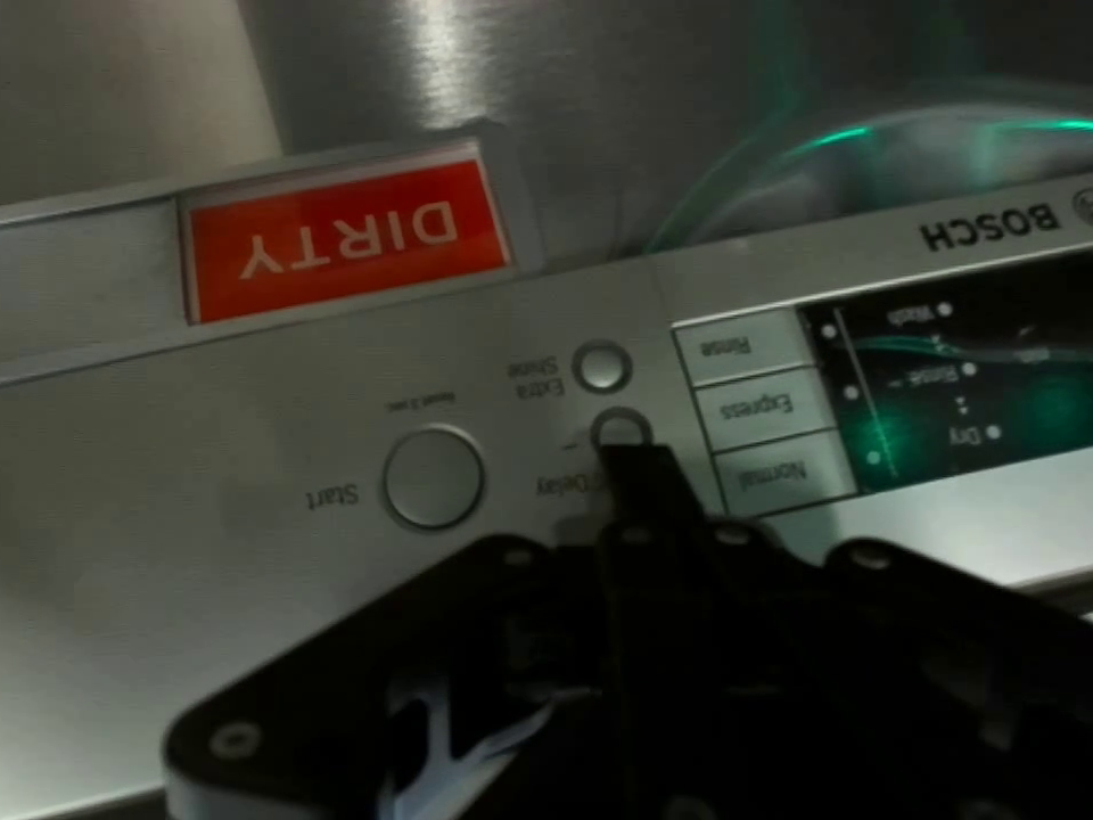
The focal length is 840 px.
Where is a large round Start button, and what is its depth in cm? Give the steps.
Location: (435, 475)
Edge pixels: (416, 430), (449, 528)
Apparent size = sqrt((449 - 416)^2 + (528 - 430)^2) = 103 px
True size ≈ 2.2 cm
Distance from the camera = focal length * true size / apparent size = 840 * 2.2 / 103 = 17.9 cm
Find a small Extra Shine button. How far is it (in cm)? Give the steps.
Location: (602, 368)
Edge pixels: (572, 367), (631, 367)
Apparent size = 631 - 572 = 59 px
True size ≈ 1.3 cm
Distance from the camera = focal length * true size / apparent size = 840 * 1.3 / 59 = 18.5 cm
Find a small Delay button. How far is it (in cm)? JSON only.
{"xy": [622, 429], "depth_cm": 18.0}
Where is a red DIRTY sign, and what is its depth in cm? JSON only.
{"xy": [348, 238], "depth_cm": 20.8}
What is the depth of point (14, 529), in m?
0.17
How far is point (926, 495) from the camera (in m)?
0.18
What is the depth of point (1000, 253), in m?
0.20
